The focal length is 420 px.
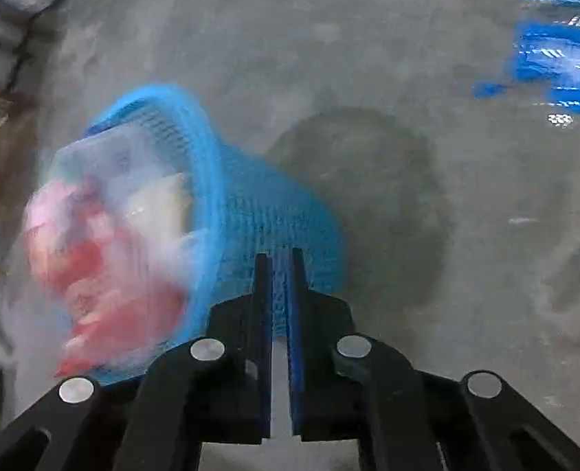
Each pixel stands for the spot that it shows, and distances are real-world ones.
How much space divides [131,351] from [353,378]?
269 mm

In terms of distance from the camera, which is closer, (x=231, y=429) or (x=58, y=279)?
(x=231, y=429)

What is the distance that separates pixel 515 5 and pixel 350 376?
413mm

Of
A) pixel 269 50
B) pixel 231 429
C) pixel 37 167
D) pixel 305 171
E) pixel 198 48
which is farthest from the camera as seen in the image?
pixel 37 167

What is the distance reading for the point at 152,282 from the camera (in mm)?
314

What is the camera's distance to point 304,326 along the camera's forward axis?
94mm

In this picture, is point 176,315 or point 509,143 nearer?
point 176,315

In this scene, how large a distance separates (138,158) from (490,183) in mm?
302

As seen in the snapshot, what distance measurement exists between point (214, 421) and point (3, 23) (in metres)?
1.522

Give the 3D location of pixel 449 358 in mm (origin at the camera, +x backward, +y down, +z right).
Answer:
(-354, 114, 142)

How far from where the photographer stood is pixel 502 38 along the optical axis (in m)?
0.342

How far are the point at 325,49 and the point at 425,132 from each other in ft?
0.590

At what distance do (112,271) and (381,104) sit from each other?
311mm

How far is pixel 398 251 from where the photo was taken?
399 millimetres

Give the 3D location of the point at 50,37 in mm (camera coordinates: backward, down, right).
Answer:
(-1221, -680, -864)

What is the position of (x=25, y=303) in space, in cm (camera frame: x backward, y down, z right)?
(-104.7, 22.6, -75.4)

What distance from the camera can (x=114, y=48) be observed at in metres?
0.878

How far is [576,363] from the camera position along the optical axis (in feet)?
0.924

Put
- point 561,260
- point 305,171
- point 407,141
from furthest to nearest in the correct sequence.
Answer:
point 305,171 > point 407,141 > point 561,260

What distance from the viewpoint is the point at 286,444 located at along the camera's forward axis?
0.451 m

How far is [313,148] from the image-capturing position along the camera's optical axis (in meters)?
0.475

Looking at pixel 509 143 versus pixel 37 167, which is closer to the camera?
pixel 509 143

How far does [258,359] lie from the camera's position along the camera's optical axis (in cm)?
8.6
